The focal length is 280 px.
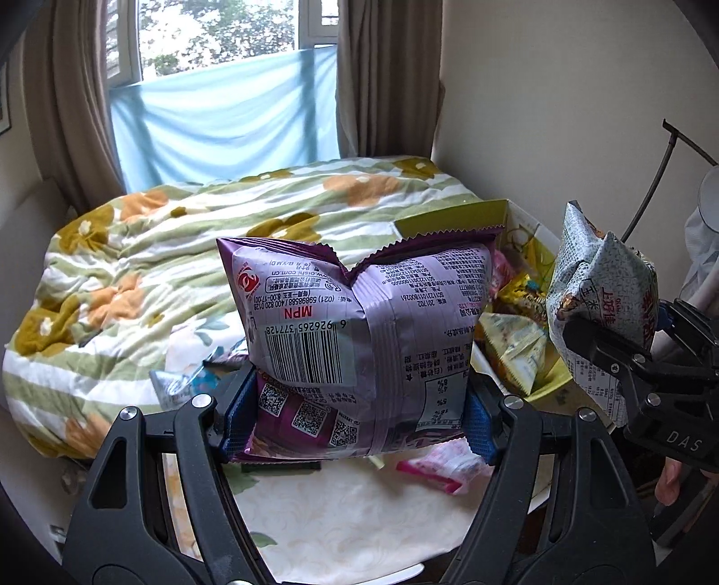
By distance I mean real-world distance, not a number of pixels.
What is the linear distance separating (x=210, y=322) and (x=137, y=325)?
0.45 meters

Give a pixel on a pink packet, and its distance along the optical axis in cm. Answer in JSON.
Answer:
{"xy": [440, 464], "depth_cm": 24.0}

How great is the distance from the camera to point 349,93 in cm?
117.4

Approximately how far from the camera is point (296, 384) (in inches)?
3.23

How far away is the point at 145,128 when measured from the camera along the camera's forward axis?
0.95 metres

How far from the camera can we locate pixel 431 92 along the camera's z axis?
3.959ft

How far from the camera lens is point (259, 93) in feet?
3.64

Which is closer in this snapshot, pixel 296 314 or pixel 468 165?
pixel 296 314

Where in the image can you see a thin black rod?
(653, 186)

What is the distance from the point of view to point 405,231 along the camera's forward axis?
16.49 inches

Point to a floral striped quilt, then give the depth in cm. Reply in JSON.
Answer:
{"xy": [179, 252], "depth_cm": 82.1}

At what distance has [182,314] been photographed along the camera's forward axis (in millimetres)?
648

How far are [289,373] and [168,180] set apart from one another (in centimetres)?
159.7

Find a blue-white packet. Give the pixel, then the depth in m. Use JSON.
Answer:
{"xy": [179, 383], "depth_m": 0.264}

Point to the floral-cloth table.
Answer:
(341, 518)

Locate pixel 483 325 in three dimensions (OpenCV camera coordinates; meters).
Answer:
(0.159, 0.062, 0.324)

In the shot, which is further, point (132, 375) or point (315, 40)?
point (315, 40)

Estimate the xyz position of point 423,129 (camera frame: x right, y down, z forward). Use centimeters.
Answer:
(36.1, -82.0, 136.2)

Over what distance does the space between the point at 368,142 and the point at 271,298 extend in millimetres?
1508

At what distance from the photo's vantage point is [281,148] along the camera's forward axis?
133.2 centimetres

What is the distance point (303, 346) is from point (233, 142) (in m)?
1.49

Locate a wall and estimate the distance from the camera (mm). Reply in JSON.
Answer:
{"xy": [561, 113], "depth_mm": 635}

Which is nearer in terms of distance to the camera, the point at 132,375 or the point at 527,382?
the point at 527,382
